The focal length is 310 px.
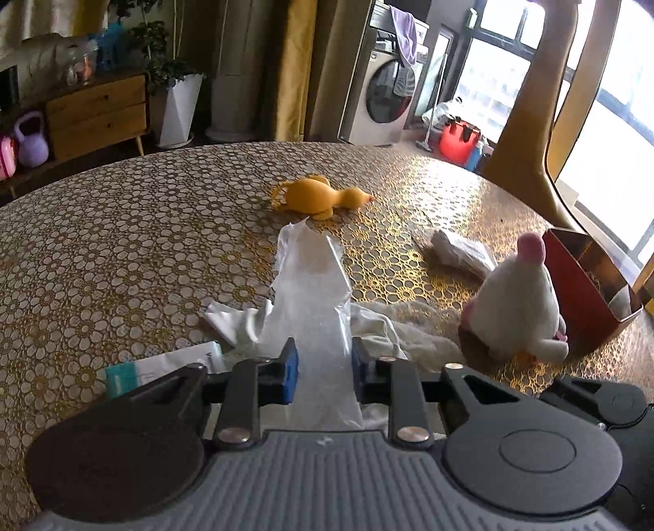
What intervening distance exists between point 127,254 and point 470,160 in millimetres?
2505

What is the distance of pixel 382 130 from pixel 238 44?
1.109 meters

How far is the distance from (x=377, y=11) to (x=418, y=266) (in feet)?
5.467

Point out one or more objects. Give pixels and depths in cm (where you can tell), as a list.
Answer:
- patterned round table [122, 245]: 25.9 cm
- clear plastic bag [312, 294]
- yellow rubber duck [319, 198]: 33.5 cm
- red box [588, 286]

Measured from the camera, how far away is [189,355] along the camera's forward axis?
0.178 meters

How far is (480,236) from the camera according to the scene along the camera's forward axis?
0.402 metres

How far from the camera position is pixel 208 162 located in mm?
399

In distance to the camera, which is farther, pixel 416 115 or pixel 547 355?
pixel 416 115

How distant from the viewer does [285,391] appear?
0.087 m

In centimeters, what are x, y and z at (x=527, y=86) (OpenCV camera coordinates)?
(59.1, -53.7, 61.6)

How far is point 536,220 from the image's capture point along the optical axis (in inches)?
20.19

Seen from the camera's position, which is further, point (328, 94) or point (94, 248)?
point (328, 94)

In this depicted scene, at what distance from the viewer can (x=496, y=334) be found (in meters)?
0.225

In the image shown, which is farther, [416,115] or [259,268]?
[416,115]

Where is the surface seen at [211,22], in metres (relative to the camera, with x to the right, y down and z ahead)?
(-0.584, -1.286, 1.100)

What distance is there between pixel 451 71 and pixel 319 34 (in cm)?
158.1

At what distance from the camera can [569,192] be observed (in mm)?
1647

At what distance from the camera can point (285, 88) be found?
1.286m
